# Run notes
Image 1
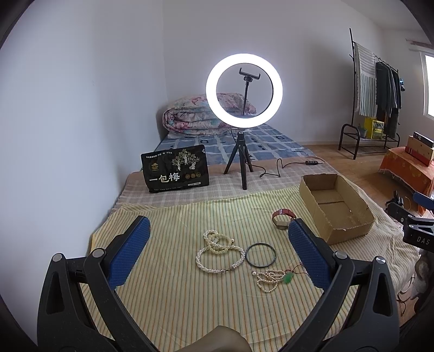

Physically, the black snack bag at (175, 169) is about 237 millimetres in length.
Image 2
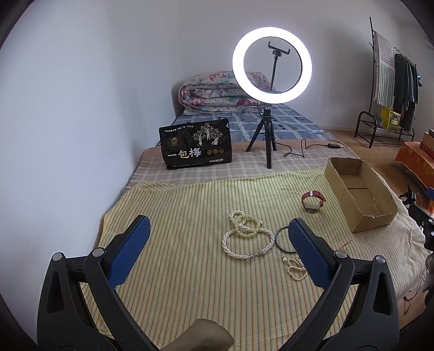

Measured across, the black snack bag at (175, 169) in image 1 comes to 148 millimetres.
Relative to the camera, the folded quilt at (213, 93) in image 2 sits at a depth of 1149 millimetres.
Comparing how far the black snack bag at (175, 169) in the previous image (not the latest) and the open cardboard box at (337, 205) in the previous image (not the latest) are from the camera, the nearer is the open cardboard box.
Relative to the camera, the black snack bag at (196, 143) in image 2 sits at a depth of 546 millimetres.
